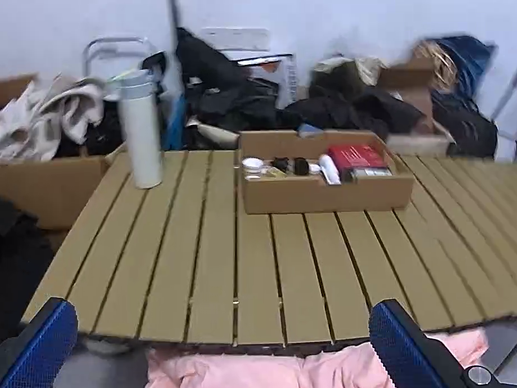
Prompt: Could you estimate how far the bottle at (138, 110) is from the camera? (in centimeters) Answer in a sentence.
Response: The bottle at (138, 110) sits 59.7 centimeters from the camera.

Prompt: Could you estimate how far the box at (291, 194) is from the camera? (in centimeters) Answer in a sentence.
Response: The box at (291, 194) sits 57.6 centimeters from the camera.

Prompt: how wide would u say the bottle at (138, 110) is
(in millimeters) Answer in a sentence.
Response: The physical width of the bottle at (138, 110) comes out to 66 millimeters.

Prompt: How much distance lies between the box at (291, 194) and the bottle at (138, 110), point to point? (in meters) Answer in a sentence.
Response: Taking depth into account, the box at (291, 194) and the bottle at (138, 110) are 0.308 meters apart.

